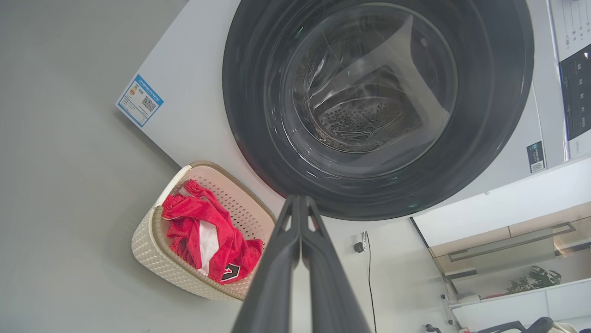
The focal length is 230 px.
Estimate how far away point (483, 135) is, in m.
0.324
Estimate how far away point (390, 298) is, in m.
1.297
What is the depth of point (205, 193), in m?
0.441
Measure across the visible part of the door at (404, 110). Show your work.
Physical size ≈ 42.0 cm
Edge pixels: (226, 110), (522, 110)
Size in pixels = 522 - 226 = 296 px
